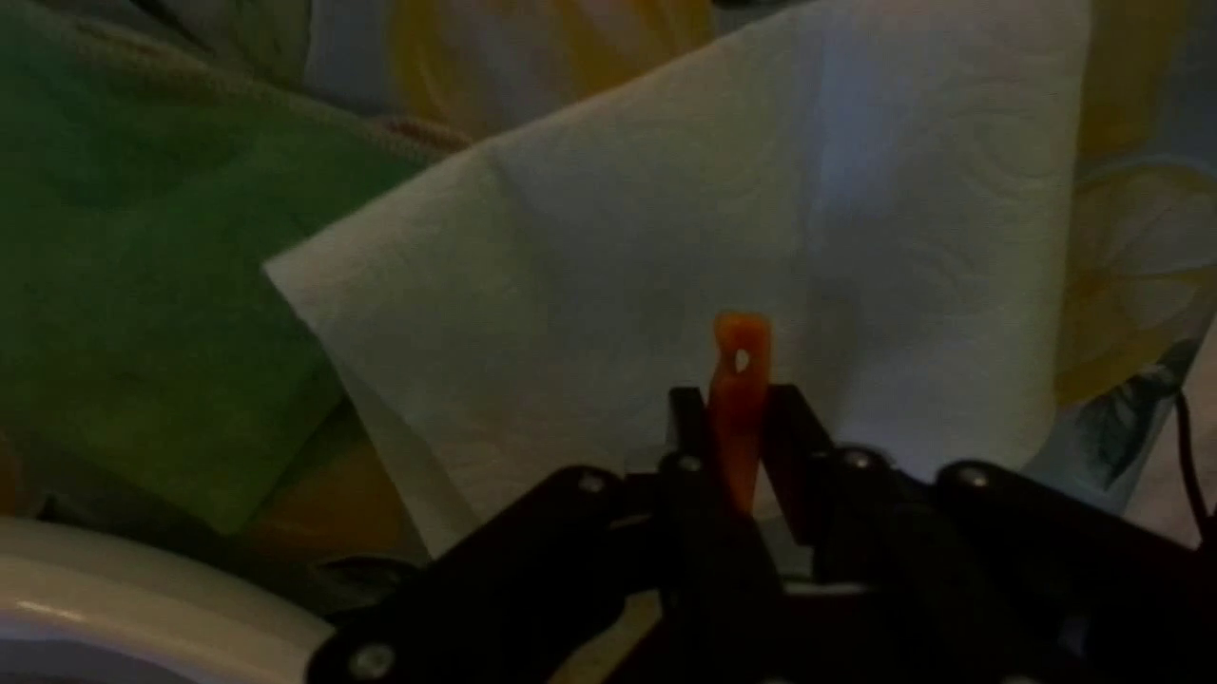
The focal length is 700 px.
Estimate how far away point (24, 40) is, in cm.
13.6
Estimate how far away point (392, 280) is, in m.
0.138
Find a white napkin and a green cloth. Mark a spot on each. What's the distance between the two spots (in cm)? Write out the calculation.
White napkin: pixel (818, 179), depth ≈ 16.0 cm
Green cloth: pixel (175, 172), depth ≈ 15.1 cm
Offset across the image ≈ 14.2 cm
Depth offset = 16.0 − 15.1 = 0.9 cm
Total distance = √(offset across the image² + depth offset²) = √(14.2² + 0.9²) = 14.2 cm
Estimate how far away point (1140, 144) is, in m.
0.180
